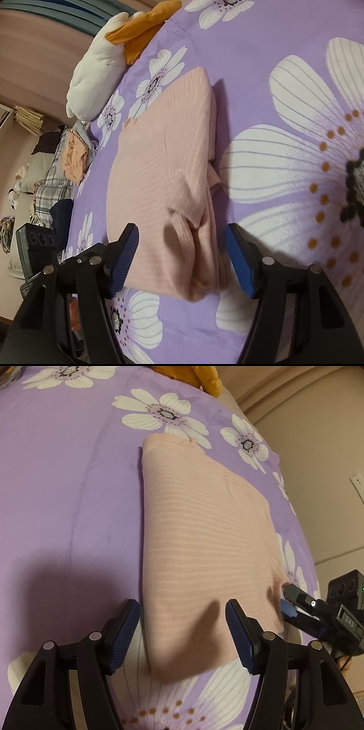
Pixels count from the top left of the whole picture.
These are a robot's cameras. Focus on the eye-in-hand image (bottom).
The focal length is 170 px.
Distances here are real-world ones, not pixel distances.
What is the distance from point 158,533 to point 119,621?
0.068 metres

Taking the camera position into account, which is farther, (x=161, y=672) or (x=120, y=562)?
(x=120, y=562)

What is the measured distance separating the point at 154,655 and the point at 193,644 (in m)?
0.030

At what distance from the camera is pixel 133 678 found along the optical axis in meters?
0.092

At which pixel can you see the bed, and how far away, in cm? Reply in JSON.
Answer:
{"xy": [46, 492], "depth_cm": 10.5}

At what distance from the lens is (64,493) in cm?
11.5

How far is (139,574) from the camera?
128 millimetres

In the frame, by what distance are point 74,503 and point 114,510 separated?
36 millimetres

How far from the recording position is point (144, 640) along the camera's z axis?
11.0 cm

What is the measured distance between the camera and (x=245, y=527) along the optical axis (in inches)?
7.49

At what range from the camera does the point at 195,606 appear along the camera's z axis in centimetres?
12.0

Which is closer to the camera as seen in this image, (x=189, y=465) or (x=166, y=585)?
(x=166, y=585)

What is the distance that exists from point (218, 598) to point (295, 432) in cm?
139.3

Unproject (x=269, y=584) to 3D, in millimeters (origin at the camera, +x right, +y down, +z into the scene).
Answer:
(108, 45, 192)

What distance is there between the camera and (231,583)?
0.144m

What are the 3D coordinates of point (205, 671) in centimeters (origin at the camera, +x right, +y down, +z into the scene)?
(1.9, 9.7, 11.0)

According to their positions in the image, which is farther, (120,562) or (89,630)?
(120,562)

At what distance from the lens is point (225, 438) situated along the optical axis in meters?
0.428
